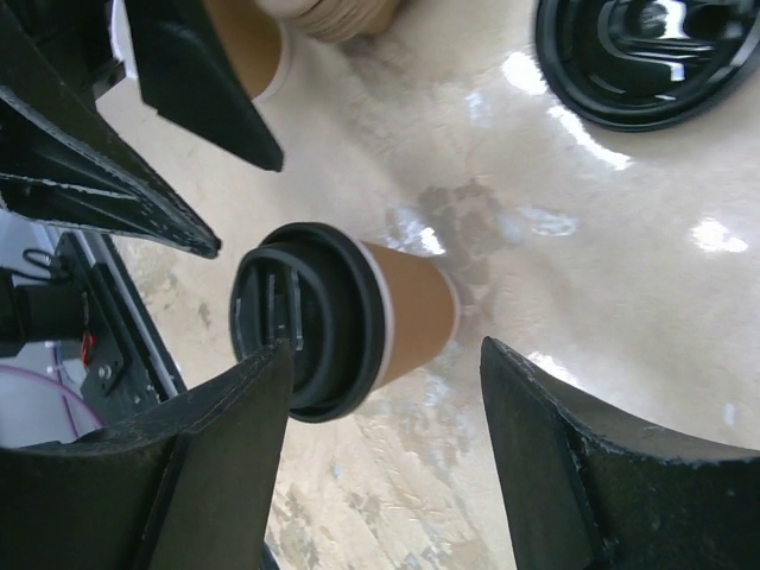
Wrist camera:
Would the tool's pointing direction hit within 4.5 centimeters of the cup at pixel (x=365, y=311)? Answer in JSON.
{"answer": true}
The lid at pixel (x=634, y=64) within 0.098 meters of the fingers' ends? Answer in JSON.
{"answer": false}
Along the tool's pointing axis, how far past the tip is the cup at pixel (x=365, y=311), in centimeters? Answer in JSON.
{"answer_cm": 2.9}
